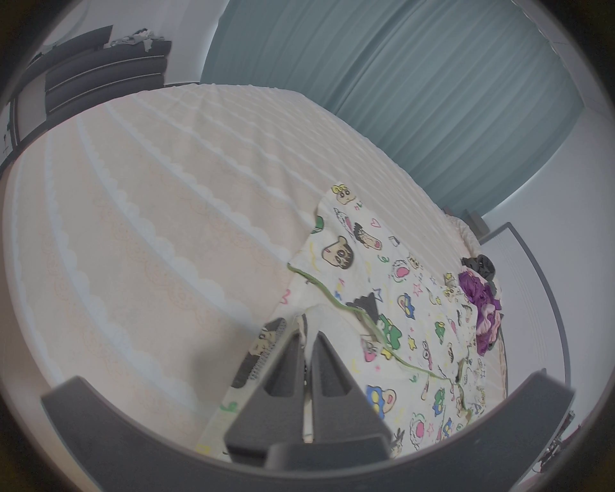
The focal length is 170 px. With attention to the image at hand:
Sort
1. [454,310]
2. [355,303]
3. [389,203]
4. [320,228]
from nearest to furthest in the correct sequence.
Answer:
[355,303] → [320,228] → [454,310] → [389,203]

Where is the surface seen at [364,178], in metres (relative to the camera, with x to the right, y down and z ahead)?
(0.165, -0.193, 0.442)

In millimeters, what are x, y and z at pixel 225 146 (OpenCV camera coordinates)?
(-133, -162, 229)

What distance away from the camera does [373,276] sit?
0.730 feet

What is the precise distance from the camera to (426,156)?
1082 millimetres

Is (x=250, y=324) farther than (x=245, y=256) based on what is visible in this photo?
No

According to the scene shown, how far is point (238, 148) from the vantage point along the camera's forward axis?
241 mm

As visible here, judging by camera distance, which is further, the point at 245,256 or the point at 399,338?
the point at 399,338

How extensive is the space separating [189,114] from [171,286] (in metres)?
0.347

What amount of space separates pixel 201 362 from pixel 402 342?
0.223 m

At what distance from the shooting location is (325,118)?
712 millimetres

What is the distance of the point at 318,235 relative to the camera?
0.214 meters

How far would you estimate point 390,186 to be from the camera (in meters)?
0.554

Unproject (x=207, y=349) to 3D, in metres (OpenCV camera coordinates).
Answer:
(-0.074, 0.077, 0.099)

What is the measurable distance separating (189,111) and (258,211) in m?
0.303

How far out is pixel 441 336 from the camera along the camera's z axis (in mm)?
240

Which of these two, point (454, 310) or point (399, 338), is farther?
point (454, 310)

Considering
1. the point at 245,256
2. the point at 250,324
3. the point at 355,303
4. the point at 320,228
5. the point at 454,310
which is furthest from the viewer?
the point at 454,310

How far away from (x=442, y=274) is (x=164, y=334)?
58.1 centimetres

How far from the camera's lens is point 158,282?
104mm

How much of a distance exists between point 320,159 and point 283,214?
23.5cm

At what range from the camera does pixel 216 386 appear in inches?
3.43

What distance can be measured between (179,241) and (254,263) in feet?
0.243
